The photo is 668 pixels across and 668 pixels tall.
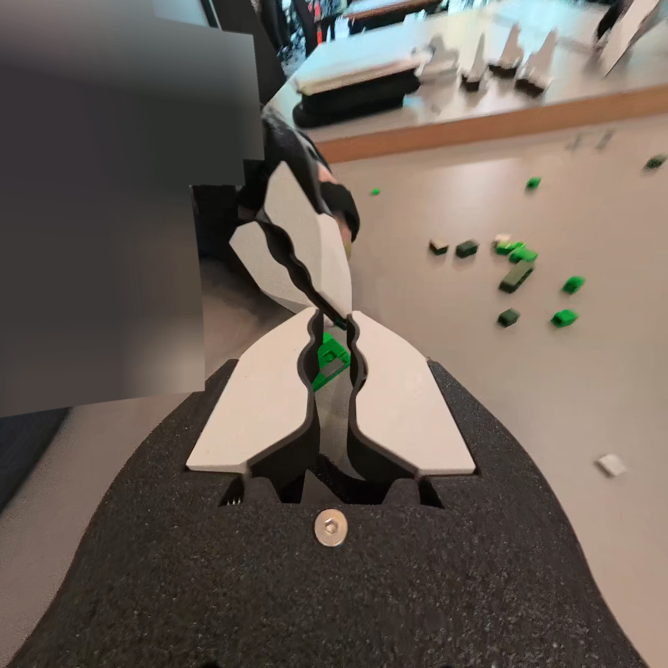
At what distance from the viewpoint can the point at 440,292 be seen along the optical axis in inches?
8.86

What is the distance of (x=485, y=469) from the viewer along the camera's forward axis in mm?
63

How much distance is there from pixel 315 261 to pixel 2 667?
0.233 metres

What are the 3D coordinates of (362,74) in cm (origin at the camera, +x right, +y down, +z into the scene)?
(4.1, -37.3, 40.2)

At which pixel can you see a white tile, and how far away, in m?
[611,464], 0.133 m

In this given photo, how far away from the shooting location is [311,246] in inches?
5.93

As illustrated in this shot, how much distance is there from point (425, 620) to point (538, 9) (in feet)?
4.442

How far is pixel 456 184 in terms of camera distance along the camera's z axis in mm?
326

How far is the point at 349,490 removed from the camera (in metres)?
0.148

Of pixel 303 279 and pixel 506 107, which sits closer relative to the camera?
pixel 303 279

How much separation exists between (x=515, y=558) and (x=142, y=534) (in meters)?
0.065

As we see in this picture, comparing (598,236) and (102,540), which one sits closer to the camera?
(102,540)

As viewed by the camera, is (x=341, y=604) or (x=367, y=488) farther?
(x=367, y=488)

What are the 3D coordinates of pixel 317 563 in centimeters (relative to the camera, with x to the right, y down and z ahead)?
(-0.3, 3.7, 4.5)

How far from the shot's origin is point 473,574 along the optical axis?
4.4cm

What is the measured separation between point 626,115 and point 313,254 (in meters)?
0.482

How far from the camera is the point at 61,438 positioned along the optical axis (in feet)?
0.645

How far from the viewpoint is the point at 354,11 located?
74.41 inches
